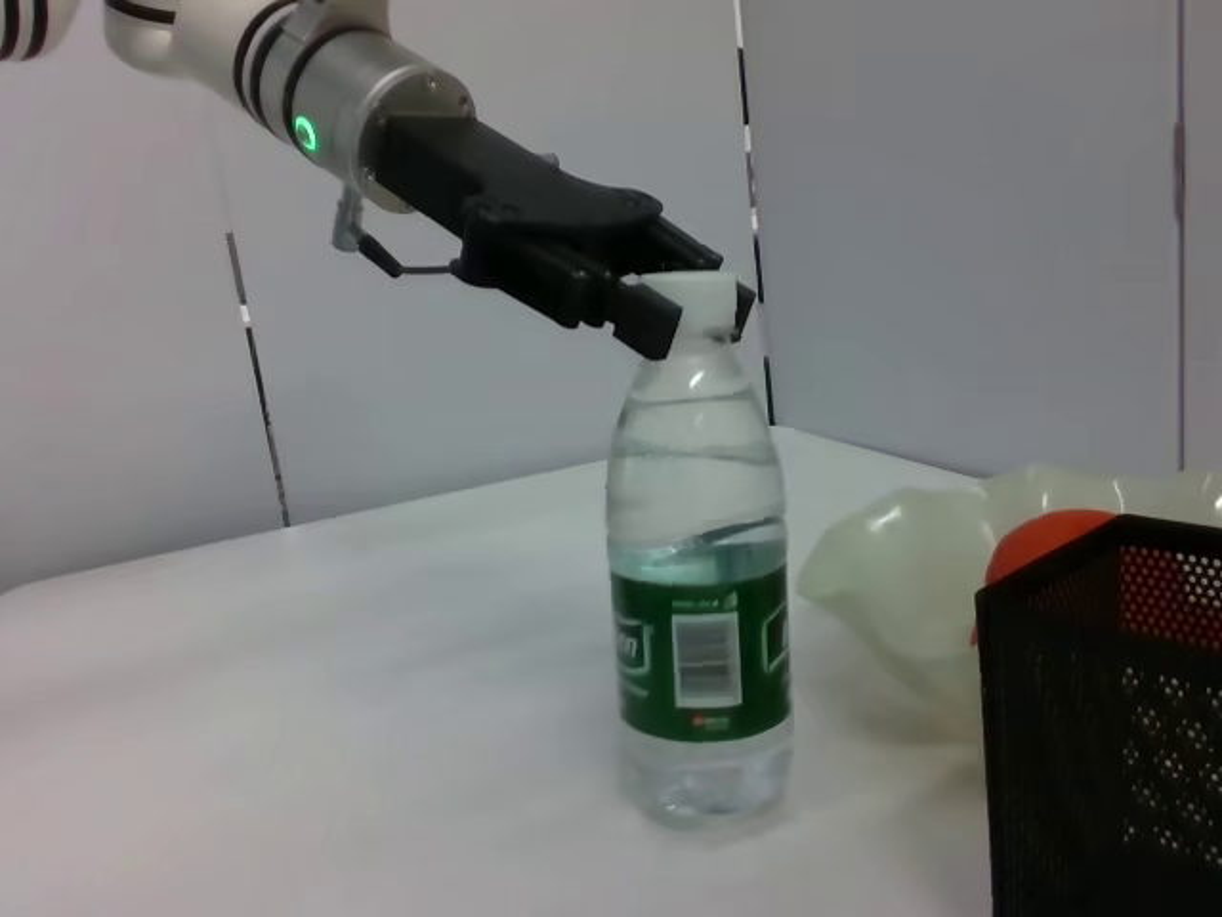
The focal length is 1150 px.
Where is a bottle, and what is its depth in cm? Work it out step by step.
Pixel: (697, 633)
Edges: (688, 273), (705, 821)
Apparent size = √((705 - 688)² + (821 - 273)²) = 548 px
Actual size ≈ 18.5 cm
Distance from the camera = focal length · actual size / apparent size = 1150 · 18.5 / 548 = 38.8 cm
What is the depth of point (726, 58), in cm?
90.3
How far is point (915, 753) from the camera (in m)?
0.430
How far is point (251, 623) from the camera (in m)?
0.644
